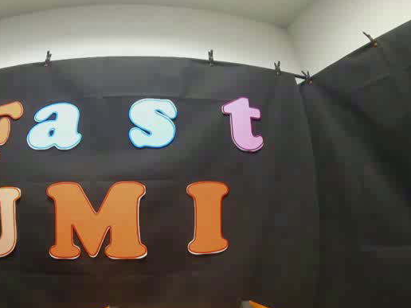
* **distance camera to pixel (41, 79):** 1091mm.
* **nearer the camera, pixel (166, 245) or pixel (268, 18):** Pixel (166, 245).
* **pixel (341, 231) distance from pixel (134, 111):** 1139mm.
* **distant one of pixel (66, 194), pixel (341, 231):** Pixel (341, 231).
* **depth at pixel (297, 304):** 989mm.
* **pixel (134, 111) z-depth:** 1127mm.
